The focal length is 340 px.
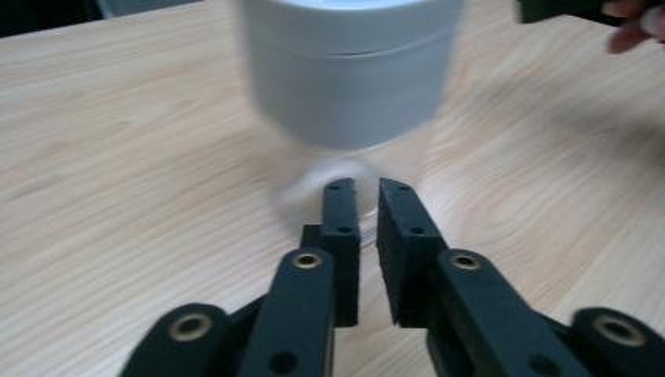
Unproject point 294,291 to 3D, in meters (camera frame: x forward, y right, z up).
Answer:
(0.065, -0.007, -0.020)

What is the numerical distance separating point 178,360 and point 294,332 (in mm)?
18

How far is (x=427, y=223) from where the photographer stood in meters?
0.09

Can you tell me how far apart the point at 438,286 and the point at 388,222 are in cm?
2.5

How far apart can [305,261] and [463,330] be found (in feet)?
0.11

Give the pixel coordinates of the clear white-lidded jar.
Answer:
[345, 80]

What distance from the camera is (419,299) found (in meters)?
0.08

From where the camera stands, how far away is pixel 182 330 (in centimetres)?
6.0

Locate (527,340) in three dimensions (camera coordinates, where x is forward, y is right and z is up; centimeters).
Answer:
(5.4, 3.1, -2.4)

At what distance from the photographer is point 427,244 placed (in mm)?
80

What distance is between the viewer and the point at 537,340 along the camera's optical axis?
54mm

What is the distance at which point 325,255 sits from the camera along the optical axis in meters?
0.08

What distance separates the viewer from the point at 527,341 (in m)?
0.05

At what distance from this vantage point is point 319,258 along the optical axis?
0.08 metres

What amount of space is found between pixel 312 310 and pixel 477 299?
31 millimetres
